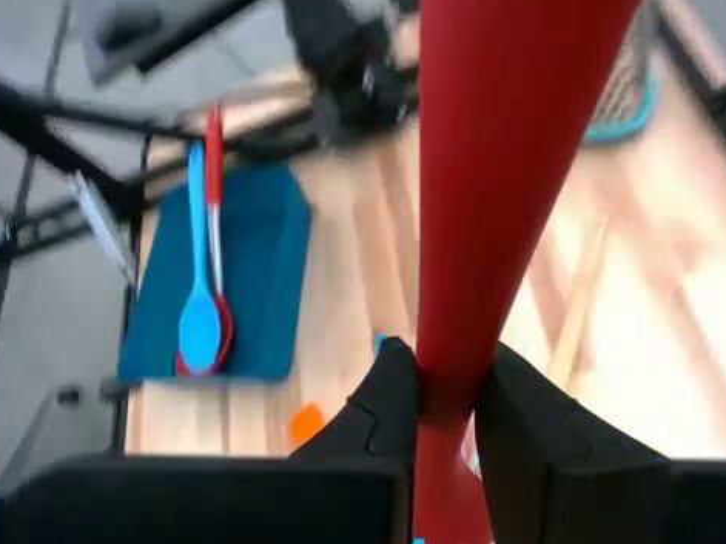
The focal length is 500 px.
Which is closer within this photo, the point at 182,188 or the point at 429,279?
the point at 429,279

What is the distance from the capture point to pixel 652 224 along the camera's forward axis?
0.472 meters

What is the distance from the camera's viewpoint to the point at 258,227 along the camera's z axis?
0.656 meters

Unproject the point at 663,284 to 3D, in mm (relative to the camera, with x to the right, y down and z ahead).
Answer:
(283, 12, 446)

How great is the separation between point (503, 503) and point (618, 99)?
510 millimetres

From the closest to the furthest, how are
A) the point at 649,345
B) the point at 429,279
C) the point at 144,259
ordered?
the point at 429,279, the point at 649,345, the point at 144,259

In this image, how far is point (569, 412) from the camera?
0.224ft

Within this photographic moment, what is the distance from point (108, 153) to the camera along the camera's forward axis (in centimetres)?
71.8

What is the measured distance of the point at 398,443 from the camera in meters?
0.062

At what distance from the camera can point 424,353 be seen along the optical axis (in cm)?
8.6

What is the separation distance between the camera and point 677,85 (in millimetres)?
518

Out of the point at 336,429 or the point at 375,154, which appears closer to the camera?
the point at 336,429

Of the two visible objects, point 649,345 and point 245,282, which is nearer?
point 649,345

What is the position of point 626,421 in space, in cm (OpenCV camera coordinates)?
(22.9, 13.0, 41.4)

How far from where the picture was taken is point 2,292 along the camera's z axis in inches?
83.68

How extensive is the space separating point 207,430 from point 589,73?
1.939 feet

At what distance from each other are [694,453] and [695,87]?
0.376m

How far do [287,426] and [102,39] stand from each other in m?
0.701

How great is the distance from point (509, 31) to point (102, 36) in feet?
3.167

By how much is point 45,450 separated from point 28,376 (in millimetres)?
319

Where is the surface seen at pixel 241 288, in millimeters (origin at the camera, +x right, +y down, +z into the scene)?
(-148, 21, 625)

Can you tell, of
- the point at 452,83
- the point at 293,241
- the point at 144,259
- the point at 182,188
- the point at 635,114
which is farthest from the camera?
the point at 144,259

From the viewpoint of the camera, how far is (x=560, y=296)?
479 millimetres
